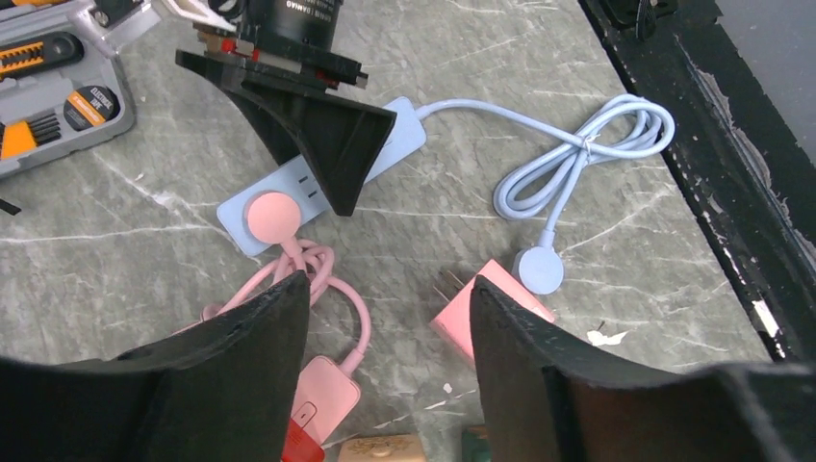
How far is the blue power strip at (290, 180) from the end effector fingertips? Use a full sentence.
Right now, the blue power strip at (290, 180) is 0.178 metres from the gripper tips.

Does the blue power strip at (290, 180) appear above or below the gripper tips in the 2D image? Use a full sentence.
In the 2D image, the blue power strip at (290, 180) is above the gripper tips.

